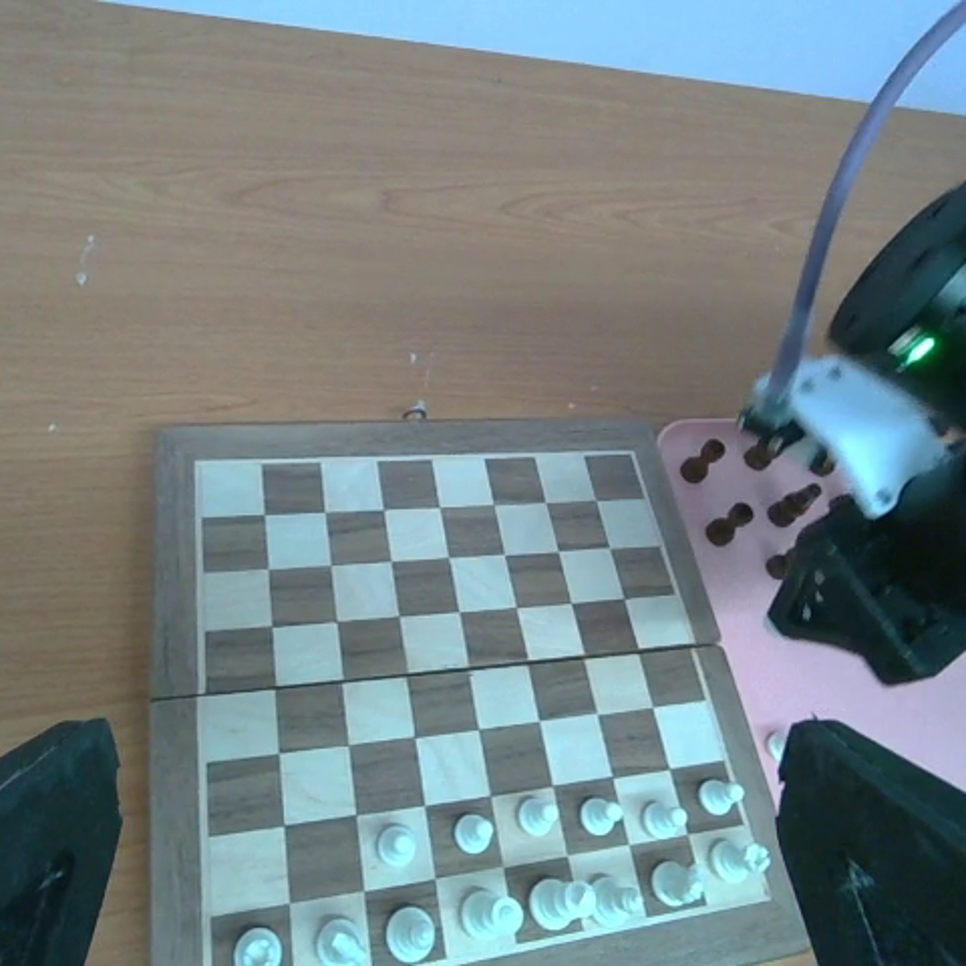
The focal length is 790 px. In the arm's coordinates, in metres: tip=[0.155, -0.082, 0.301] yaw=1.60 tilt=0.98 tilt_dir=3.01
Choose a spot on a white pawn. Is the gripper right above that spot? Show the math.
White pawn: at (719, 795)
Spot straight below the gripper: (301, 893)
Gap right in the image ~ 0.193 m
Gap up in the image ~ 0.043 m
Image right, in the arm's axes = (cos(yaw), sin(yaw)) = (cos(1.60), sin(1.60)) = (-0.029, 1.000)
Image up, in the arm's axes = (-sin(yaw), cos(yaw)) = (-1.000, -0.029)
Move = gap right * image right + gap up * image up = 0.193 * (-0.029, 1.000) + 0.043 * (-1.000, -0.029) = (-0.049, 0.192) m
Target = tip + move = (0.155, -0.082) + (-0.049, 0.192) = (0.106, 0.110) m
Distance to move = sqrt((-0.049)**2 + 0.192**2) = 0.198 m
Lined up (within 0.02 m)? 0.198 >= 0.02, so no
